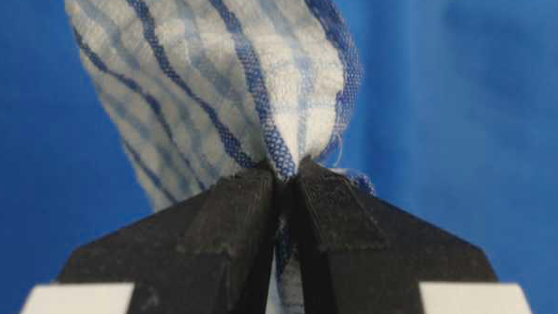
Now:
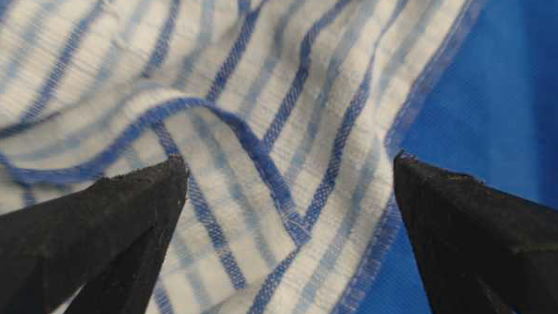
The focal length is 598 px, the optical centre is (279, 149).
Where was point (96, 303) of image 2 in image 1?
on the gripper
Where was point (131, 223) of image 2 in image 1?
on the gripper
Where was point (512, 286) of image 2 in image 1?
on the gripper
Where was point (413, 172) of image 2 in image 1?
on the gripper
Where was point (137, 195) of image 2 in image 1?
on the gripper
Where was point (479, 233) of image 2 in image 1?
on the gripper
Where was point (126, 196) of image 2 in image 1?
on the gripper
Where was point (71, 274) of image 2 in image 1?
on the gripper
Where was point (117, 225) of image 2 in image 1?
on the gripper
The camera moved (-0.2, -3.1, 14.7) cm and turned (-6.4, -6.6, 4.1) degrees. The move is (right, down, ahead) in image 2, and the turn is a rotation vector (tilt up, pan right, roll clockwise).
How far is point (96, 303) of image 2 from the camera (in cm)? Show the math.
In image 1: it moves with the camera, so can't triangulate
Depth by eye ≈ 13.0 cm
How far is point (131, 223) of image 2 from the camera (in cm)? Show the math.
In image 1: it moves with the camera, so can't triangulate
Depth by eye ≈ 12.6 cm
